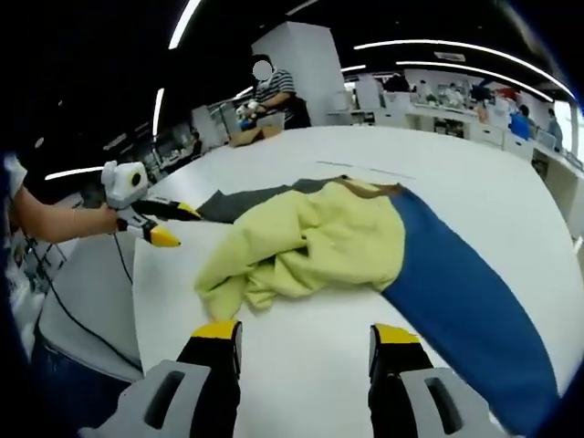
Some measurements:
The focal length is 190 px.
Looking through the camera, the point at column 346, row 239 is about 23.5 centimeters away.
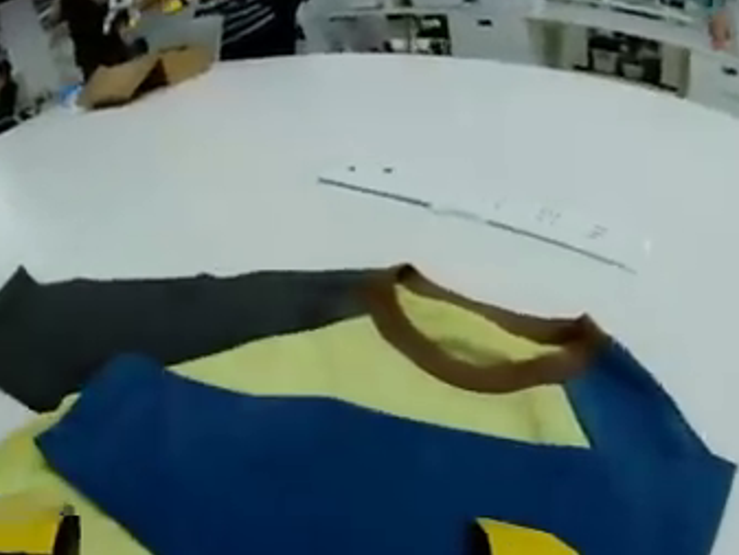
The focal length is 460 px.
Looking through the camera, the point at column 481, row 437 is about 19.3 centimeters away.
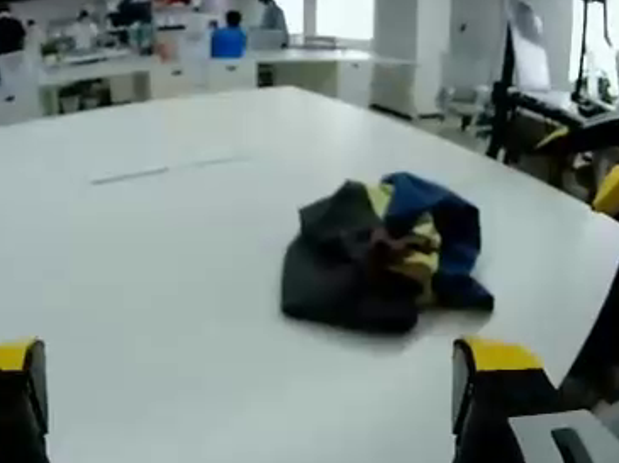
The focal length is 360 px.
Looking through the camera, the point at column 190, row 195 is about 46.9 centimeters away.
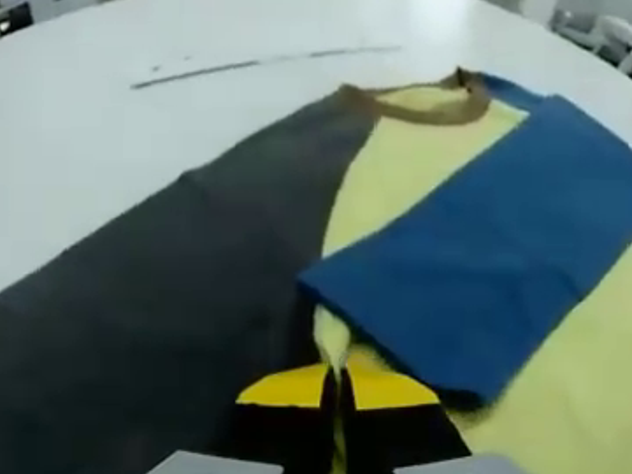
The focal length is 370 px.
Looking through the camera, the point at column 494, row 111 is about 26.5 centimeters away.
